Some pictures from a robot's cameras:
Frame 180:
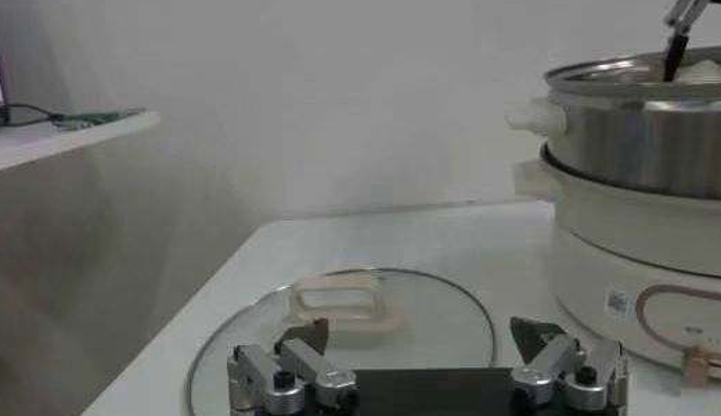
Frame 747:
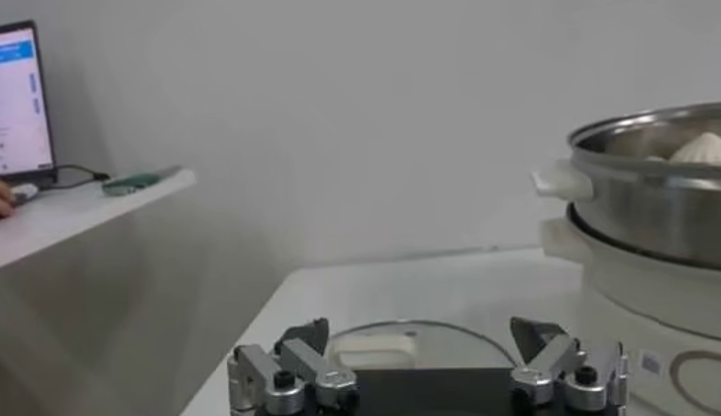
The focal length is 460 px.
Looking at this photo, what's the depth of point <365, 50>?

27.6 inches

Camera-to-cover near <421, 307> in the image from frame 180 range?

18.7 inches

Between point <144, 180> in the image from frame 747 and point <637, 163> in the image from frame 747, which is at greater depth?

Point <144, 180> in the image from frame 747

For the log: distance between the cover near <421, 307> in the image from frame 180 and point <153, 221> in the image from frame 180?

23.2 inches

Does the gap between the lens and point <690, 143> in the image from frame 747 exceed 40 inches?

No

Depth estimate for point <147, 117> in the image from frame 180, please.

25.7 inches

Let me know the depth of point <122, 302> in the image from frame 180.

36.8 inches

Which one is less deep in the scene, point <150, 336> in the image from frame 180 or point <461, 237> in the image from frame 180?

Point <461, 237> in the image from frame 180

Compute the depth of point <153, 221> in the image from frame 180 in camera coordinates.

33.8 inches

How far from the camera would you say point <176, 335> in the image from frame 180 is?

19.8 inches

